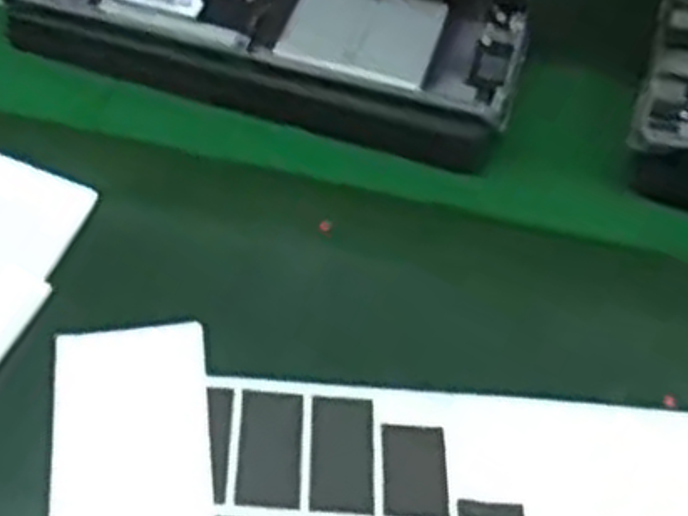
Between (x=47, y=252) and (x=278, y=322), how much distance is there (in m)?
0.102

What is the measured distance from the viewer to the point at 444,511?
1.428 feet

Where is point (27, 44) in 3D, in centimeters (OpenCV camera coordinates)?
(-15.9, -10.7, 58.1)

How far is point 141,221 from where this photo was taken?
0.507 metres

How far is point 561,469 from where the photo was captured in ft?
1.478

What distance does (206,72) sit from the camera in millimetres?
563

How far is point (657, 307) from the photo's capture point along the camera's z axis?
50.8 cm

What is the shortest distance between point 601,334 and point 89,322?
210mm

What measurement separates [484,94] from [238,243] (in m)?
0.143

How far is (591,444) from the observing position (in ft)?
1.508

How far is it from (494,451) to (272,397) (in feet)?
0.283

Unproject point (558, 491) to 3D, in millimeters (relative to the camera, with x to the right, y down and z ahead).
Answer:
(78, 85, 445)

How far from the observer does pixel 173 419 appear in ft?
1.466

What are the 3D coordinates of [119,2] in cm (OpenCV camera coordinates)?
(-11.2, -12.8, 58.0)

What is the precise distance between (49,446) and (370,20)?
27.5 centimetres

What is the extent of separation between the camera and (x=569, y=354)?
491 millimetres

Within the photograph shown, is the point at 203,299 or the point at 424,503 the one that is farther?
the point at 203,299

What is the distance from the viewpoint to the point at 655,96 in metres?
0.561

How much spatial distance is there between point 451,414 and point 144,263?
0.140 meters
